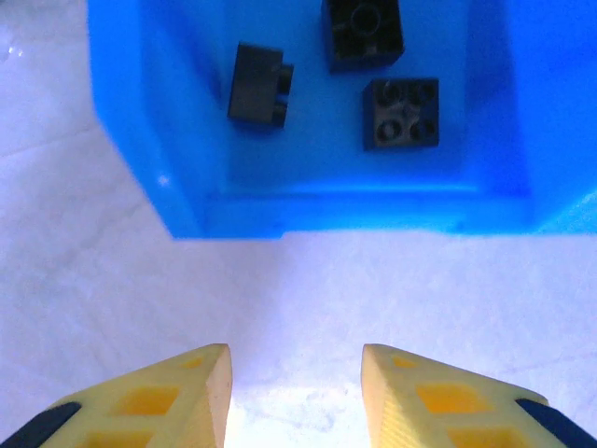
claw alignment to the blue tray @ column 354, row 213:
Right 0.9 inches and up 0.6 inches
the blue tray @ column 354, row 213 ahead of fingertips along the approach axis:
2.4 inches
